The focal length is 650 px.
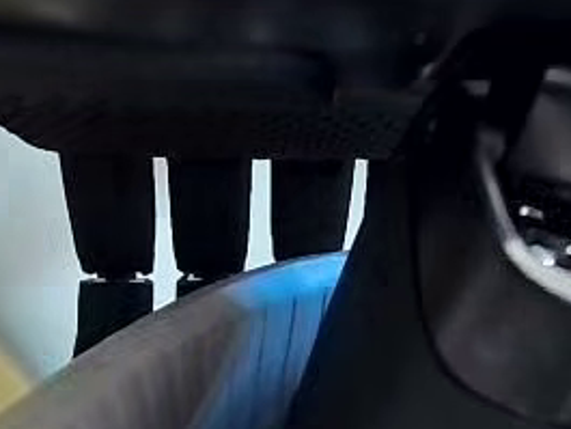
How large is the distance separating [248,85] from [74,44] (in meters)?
0.015

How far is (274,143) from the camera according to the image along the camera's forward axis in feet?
0.267

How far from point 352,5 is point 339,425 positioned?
3.7cm

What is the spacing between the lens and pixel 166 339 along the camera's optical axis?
3.54 inches

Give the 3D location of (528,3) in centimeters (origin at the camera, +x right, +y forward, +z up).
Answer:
(1.8, 5.1, 1.6)

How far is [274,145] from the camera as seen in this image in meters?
0.082

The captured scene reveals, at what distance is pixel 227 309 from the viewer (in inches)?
3.64

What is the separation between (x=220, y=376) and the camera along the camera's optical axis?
92 mm

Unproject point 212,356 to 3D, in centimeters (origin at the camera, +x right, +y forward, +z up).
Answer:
(-1.1, 9.2, -2.0)

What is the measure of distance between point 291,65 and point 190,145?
32 millimetres

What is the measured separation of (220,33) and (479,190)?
24 mm

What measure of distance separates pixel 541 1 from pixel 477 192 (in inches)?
0.59

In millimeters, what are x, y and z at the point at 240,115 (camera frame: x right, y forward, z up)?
(-5, 74, 11)

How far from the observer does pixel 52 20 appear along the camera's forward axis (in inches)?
2.08

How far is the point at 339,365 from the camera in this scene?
61mm

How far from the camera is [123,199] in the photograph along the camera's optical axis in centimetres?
13.4

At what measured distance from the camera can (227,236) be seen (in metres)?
0.141
